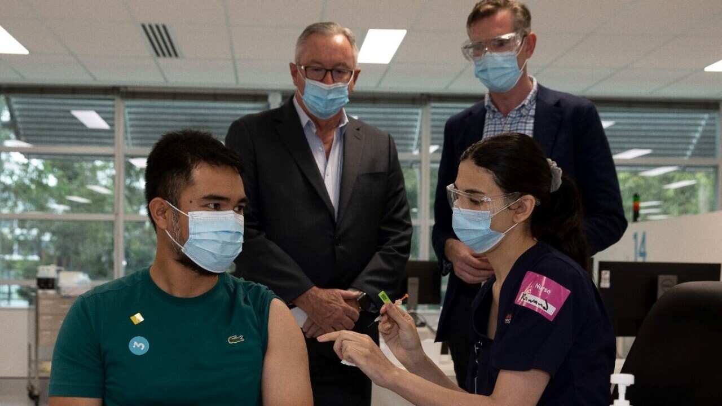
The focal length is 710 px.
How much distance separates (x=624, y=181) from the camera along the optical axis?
820 centimetres

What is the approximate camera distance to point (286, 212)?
7.10ft

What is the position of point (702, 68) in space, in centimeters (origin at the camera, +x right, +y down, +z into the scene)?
(318, -125, 659)

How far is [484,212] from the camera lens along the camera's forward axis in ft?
5.34

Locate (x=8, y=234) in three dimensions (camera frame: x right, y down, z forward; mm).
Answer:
(-3829, 346, 7684)

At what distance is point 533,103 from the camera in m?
2.19

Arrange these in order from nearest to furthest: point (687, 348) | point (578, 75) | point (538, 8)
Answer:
point (687, 348)
point (538, 8)
point (578, 75)

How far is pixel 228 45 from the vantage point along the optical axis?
598 centimetres

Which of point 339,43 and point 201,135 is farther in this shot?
point 339,43

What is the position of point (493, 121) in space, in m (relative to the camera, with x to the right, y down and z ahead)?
(0.42, -0.26, 2.24)

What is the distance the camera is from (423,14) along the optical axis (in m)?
5.17

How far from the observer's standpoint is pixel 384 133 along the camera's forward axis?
2436 mm

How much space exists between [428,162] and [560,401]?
6628mm

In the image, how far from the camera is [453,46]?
5.93 meters

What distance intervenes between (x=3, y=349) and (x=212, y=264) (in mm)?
6889

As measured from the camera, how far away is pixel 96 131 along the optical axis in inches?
307

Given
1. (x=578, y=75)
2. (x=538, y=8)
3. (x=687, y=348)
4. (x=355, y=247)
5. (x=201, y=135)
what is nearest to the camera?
(x=687, y=348)

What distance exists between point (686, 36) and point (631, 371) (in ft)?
16.0

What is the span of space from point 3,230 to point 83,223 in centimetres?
86

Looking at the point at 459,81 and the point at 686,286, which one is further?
the point at 459,81

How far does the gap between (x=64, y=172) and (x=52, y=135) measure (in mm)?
423

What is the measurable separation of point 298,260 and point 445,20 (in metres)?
3.58
